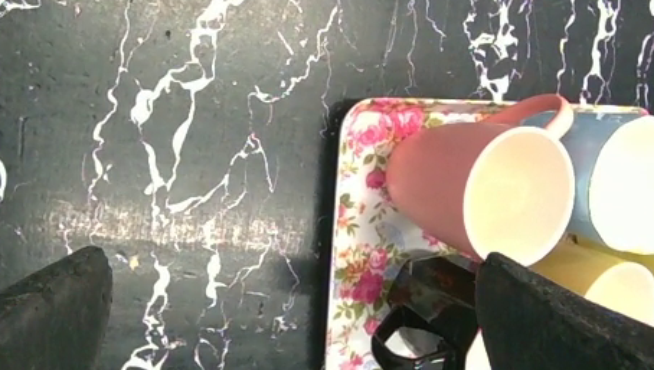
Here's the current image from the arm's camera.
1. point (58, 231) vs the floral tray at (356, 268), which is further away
floral tray at (356, 268)
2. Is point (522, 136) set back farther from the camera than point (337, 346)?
No
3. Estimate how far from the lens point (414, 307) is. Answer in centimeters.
41.2
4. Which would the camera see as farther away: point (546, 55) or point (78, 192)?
point (546, 55)
